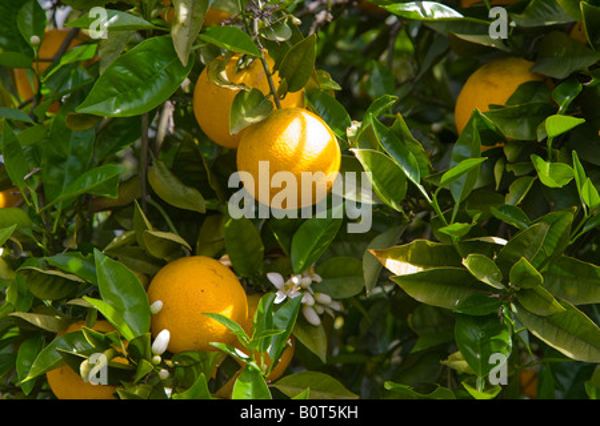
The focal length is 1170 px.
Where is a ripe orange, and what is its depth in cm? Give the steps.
Pixel: (224, 97)
Opposite edges: (198, 120), (276, 72)
Size in the image = sqrt((276 - 198)^2 + (120 - 72)^2) = 92 px
Actual size ≈ 6.8 cm
Depth = focal length * actual size / size in the image = 1170 * 6.8 / 92 = 86.5 cm
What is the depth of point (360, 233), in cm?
94.0
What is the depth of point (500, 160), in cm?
89.8
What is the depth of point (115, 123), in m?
0.97
